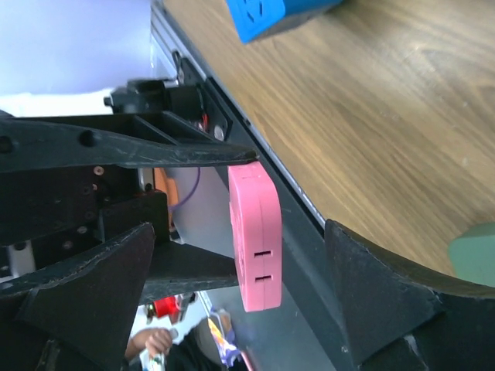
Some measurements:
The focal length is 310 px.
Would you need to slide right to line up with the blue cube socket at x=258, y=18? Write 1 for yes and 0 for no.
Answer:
1
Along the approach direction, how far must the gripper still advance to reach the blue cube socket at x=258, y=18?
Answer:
Around 14 cm to go.
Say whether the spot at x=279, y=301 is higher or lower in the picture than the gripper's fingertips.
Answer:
The spot at x=279, y=301 is lower in the picture.
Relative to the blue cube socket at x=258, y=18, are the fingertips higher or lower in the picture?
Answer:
The fingertips are lower in the picture.
